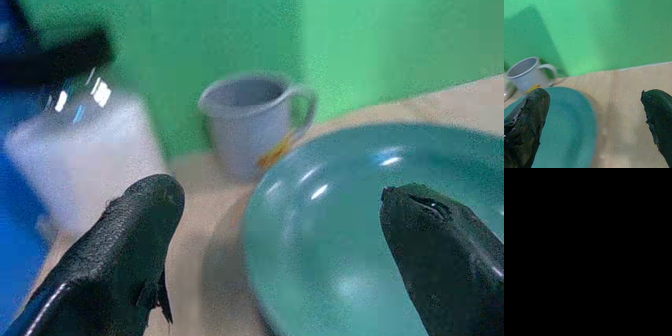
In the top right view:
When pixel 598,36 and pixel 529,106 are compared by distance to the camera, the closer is pixel 529,106.
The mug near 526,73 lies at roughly 316 mm from the camera.
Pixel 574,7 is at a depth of 276 mm.
